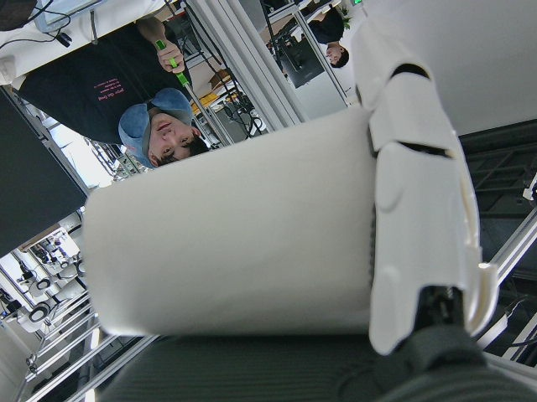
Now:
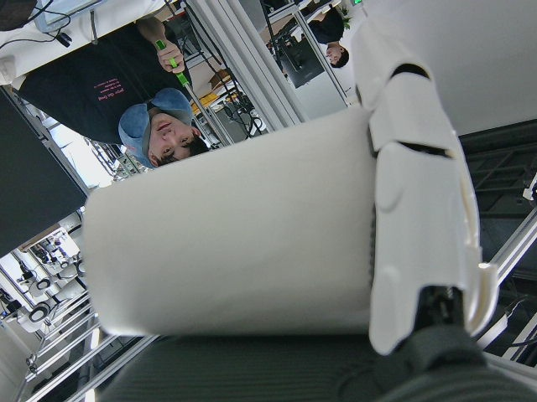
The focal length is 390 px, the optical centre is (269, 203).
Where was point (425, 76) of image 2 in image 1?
on the gripper
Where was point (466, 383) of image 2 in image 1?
on the gripper
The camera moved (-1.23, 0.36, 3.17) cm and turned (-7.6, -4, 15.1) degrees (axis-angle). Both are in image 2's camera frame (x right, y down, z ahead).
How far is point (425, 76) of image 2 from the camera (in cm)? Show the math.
In image 1: it moves with the camera, so can't triangulate
Depth by eye ≈ 10.0 cm
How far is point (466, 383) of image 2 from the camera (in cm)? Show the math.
In image 1: it moves with the camera, so can't triangulate
Depth by eye ≈ 7.5 cm
